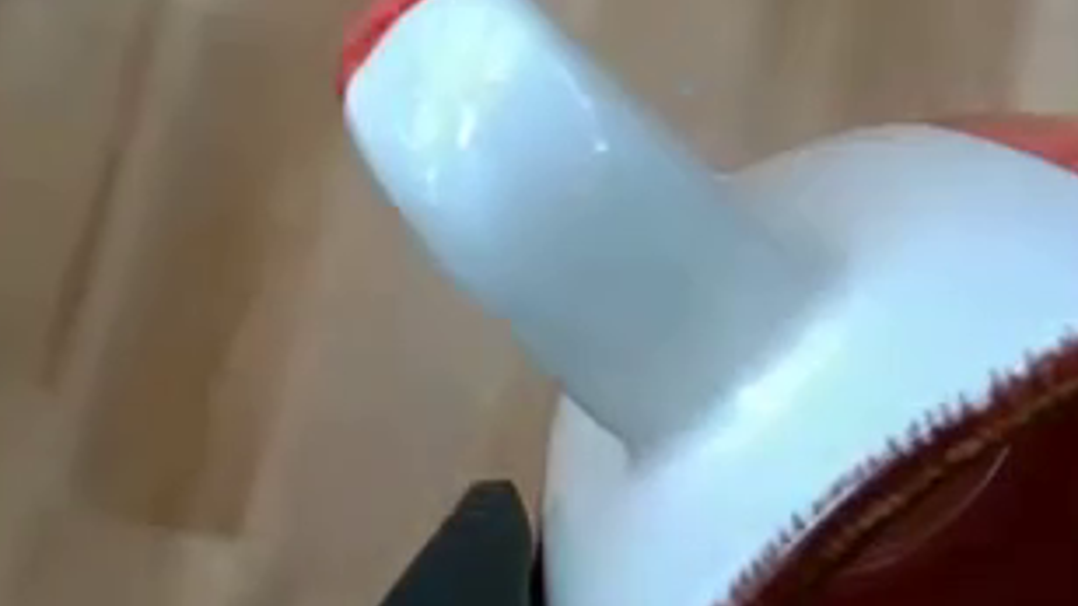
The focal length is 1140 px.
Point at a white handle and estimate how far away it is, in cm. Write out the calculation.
Pixel: (575, 215)
Opposite edges: (366, 25), (743, 376)
Span in pixels = √((743 − 366)² + (376 − 25)²) = 515 px
Physical span ≈ 3.2 cm
Depth = focal length × physical span / span in pixels = 1140 × 3.2 / 515 = 7.1 cm
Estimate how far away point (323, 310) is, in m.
0.233
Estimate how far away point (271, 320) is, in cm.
23.3
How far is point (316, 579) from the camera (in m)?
0.228
